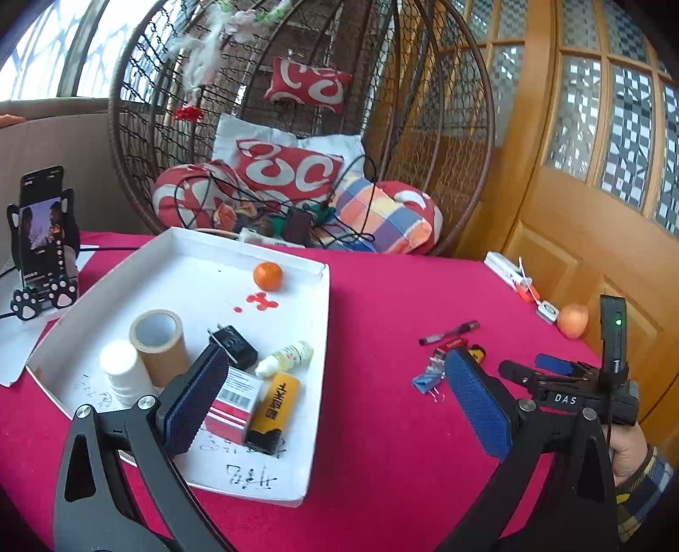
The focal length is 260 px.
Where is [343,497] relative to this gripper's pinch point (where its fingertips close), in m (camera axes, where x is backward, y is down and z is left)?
(-0.014, 0.130, -0.005)

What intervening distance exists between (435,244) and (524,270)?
303 mm

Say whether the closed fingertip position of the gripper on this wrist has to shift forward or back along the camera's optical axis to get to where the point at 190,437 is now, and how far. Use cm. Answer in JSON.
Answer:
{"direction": "back", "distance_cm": 6.2}

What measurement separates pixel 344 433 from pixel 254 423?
3.09 inches

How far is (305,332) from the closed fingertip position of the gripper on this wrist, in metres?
0.170

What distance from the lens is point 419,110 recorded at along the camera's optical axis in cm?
85.0

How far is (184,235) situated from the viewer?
342mm

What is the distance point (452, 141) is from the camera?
716 mm

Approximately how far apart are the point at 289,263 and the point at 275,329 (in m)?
0.112

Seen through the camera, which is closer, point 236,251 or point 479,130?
point 236,251

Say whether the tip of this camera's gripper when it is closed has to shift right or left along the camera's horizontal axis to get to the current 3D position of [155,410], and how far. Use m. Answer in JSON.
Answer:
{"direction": "left", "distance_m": 0.058}

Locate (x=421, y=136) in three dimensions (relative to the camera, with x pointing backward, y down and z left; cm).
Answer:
(-81.7, -51.5, -31.0)

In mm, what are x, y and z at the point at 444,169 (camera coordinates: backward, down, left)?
(-745, -351, -350)

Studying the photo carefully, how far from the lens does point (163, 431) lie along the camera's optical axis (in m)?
0.056

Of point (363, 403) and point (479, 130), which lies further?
point (479, 130)

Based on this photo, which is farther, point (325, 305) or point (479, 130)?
point (479, 130)

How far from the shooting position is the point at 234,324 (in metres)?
0.273

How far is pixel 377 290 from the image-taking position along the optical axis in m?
0.419

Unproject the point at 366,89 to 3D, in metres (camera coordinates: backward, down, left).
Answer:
(-0.887, -0.788, -0.129)

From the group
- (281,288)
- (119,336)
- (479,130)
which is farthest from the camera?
(479,130)

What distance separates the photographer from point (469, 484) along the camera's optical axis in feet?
0.525

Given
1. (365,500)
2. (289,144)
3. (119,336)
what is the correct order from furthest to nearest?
(289,144) > (119,336) > (365,500)

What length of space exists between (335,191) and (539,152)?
2.297 ft

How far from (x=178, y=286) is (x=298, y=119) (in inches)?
36.05

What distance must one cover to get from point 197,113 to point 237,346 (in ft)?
1.950

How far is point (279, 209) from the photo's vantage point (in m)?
0.780

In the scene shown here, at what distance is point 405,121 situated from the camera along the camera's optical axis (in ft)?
2.944
